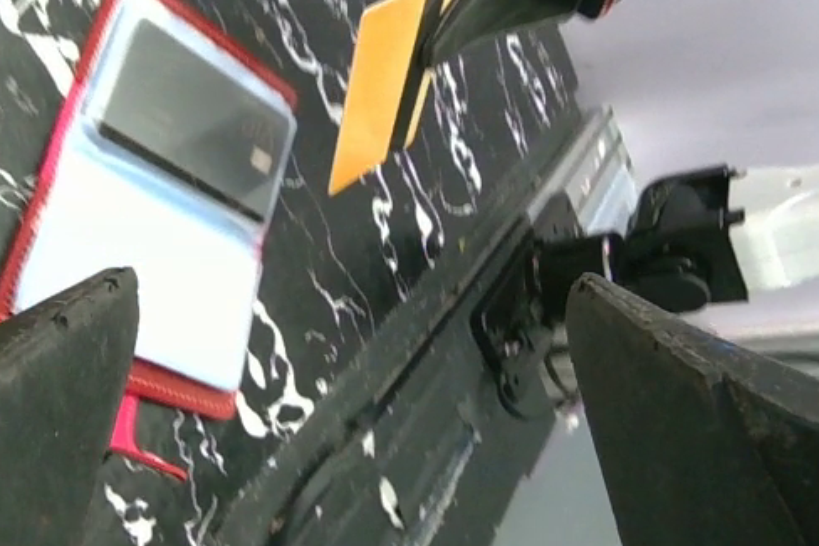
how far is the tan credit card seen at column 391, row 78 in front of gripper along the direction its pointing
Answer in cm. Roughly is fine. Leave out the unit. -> 13
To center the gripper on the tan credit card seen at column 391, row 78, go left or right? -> right
